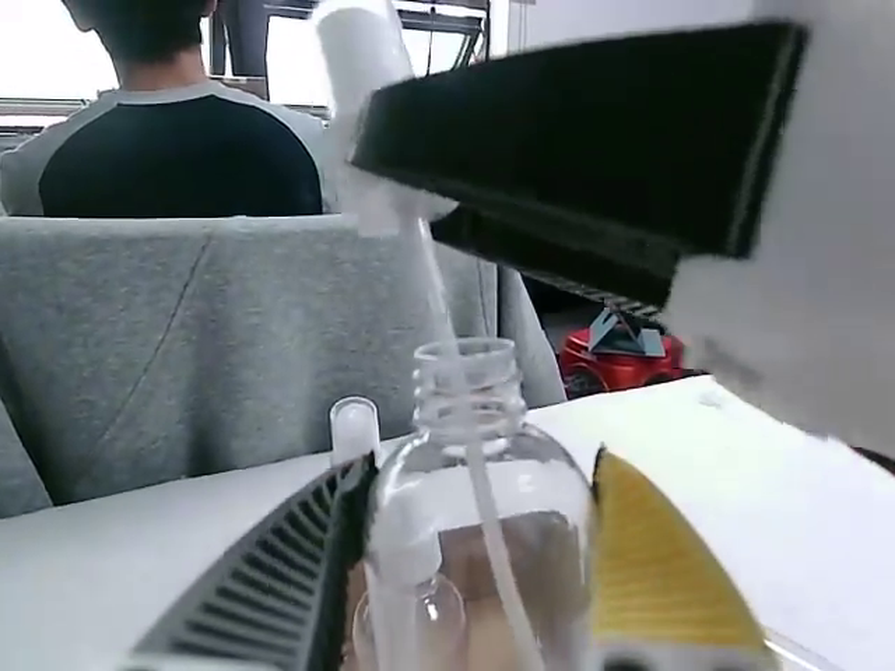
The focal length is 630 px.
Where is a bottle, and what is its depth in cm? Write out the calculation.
Location: (424, 499)
Endpoints: (371, 504), (593, 504)
Apparent span = 593 − 371 = 222 px
Actual span ≈ 3.9 cm
Distance = focal length × actual span / apparent span = 630 × 3.9 / 222 = 11.1 cm
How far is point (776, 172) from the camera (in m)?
0.068
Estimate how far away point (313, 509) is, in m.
0.106
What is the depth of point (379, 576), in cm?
10.9
